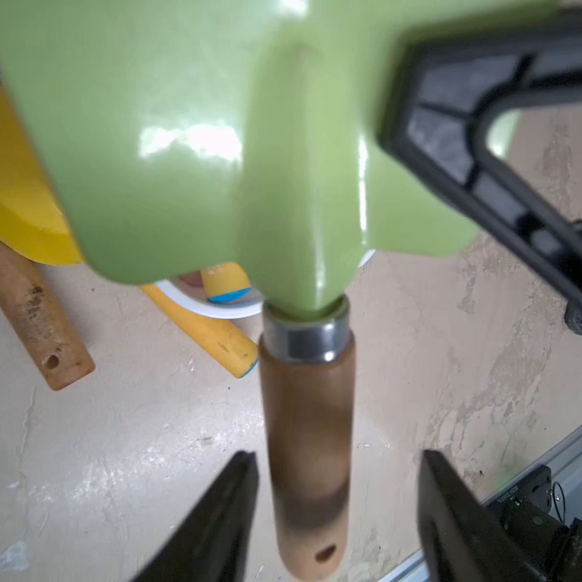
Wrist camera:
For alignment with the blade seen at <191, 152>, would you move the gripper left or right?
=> left
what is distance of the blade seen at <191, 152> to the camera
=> about 4.7 centimeters
